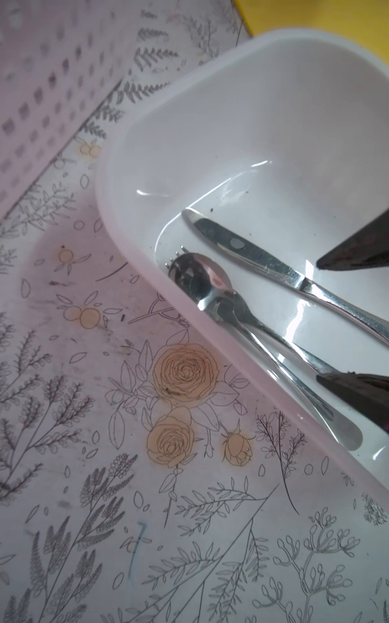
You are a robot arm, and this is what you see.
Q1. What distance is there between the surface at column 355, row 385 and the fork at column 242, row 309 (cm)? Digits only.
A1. 8.4

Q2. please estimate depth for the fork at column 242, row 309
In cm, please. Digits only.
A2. 14.8

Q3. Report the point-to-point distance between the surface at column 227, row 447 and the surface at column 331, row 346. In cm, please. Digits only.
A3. 9.6

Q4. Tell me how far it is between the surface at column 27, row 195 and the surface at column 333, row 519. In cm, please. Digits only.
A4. 27.7

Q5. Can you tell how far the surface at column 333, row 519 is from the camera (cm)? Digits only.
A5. 13.9

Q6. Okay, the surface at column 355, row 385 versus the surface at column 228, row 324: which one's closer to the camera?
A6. surface at column 355, row 385

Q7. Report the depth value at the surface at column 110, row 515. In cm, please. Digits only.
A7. 12.2

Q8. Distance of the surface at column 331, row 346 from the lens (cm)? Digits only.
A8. 15.6

